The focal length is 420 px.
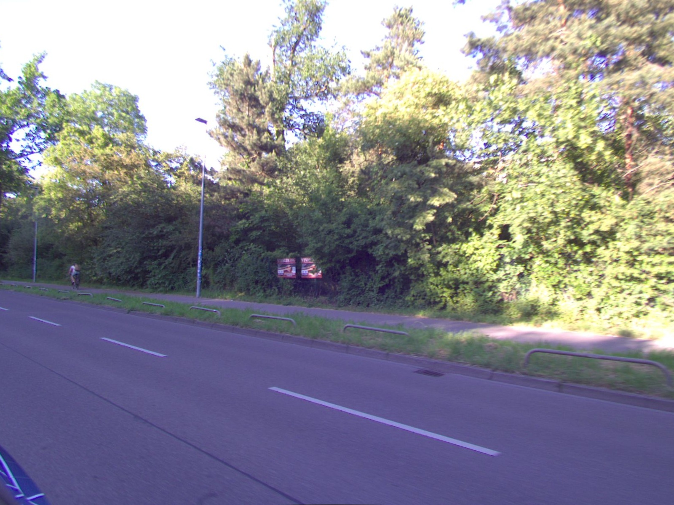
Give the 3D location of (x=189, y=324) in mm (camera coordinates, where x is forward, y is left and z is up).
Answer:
(12629, 4444, -2098)

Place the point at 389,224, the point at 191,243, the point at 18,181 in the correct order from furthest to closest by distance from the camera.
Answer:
the point at 18,181 → the point at 191,243 → the point at 389,224

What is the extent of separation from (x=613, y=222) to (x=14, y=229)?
6293 cm

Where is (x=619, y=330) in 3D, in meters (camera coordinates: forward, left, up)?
(9.74, -6.51, -1.75)

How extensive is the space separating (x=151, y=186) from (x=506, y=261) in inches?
771

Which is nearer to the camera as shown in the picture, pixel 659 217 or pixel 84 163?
pixel 659 217

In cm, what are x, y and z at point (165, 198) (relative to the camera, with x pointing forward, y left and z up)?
(2344, 960, 293)

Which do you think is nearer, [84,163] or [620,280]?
[620,280]

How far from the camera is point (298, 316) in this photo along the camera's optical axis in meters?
12.3

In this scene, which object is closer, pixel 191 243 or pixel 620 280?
pixel 620 280

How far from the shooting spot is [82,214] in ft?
104

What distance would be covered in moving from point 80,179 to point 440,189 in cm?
2888

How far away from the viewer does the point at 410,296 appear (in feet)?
46.8

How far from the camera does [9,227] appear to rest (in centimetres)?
5242

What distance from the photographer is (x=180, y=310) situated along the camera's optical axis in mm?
14247

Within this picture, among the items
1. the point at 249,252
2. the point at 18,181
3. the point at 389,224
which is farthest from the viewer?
the point at 18,181

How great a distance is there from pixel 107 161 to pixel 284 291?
738 inches

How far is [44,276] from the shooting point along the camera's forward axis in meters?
41.0

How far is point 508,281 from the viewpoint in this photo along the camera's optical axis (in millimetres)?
12082

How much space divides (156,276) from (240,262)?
578cm

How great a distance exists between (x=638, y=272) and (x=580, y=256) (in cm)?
134

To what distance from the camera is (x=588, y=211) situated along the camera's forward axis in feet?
34.8

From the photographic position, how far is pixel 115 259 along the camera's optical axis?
26488mm
